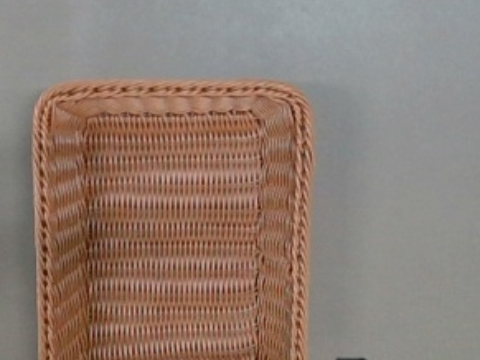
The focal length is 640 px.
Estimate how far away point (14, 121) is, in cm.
61.1
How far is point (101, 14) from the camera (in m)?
0.601
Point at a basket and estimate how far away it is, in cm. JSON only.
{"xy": [174, 185], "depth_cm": 61.5}
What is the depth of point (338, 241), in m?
0.628
